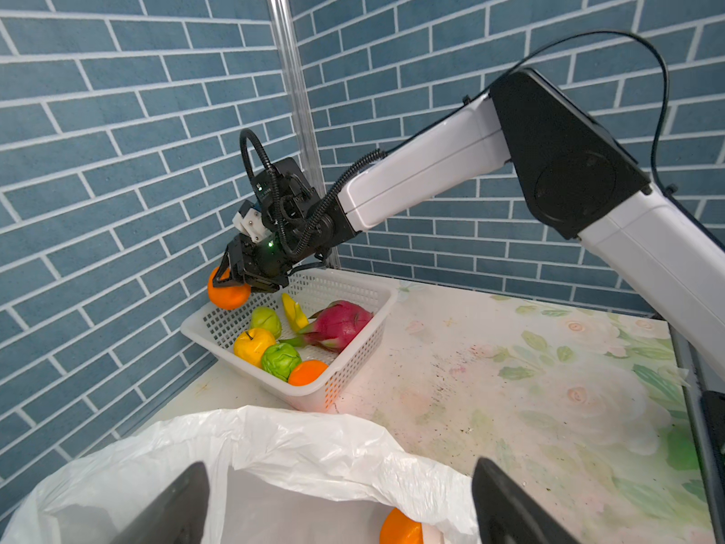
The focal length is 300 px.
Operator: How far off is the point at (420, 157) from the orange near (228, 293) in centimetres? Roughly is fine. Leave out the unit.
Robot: 35
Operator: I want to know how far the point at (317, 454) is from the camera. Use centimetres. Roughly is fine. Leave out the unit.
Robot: 23
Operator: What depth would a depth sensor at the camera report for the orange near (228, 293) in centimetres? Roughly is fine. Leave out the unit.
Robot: 47
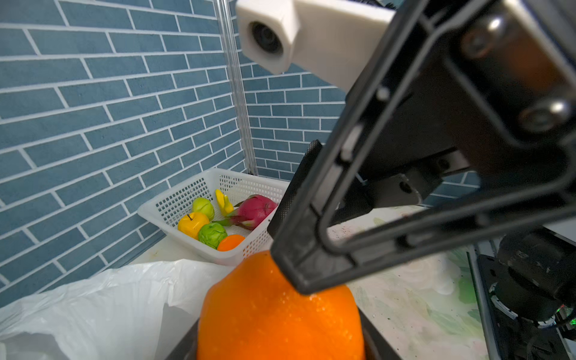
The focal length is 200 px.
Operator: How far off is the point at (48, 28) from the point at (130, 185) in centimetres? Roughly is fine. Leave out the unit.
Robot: 30
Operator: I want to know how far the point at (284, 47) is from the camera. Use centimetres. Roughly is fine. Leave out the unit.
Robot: 9
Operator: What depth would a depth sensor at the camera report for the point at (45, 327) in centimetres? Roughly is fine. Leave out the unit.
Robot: 12
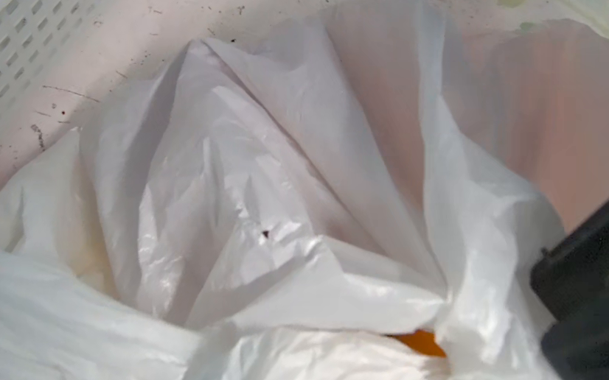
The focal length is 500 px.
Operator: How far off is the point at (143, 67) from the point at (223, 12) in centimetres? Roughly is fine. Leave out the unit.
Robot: 6
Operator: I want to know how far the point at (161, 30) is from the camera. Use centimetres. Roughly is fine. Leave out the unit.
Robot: 28
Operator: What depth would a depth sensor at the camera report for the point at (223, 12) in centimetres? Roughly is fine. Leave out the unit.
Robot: 29
